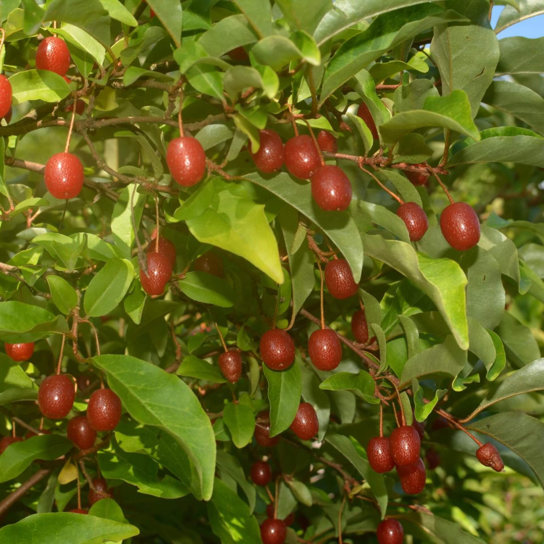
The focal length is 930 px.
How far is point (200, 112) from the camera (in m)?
0.356
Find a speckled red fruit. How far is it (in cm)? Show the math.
Pixel: (186, 160)
Endpoints: (182, 136), (190, 186)
Size in the image = √((190 - 182)² + (186 - 136)²) = 51 px
Real size ≈ 1.6 cm
Distance from the camera = focal length × real size / size in the image = 930 × 1.6 / 51 = 29.2 cm
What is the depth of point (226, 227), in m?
0.293
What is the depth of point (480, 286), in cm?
36.2
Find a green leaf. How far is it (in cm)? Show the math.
Pixel: (165, 408)
Endpoints: (112, 355), (215, 463)
Size in the image = √((215 - 112)² + (463 - 355)²) = 149 px
Real size ≈ 4.8 cm
Distance from the camera = focal length × real size / size in the image = 930 × 4.8 / 149 = 30.0 cm
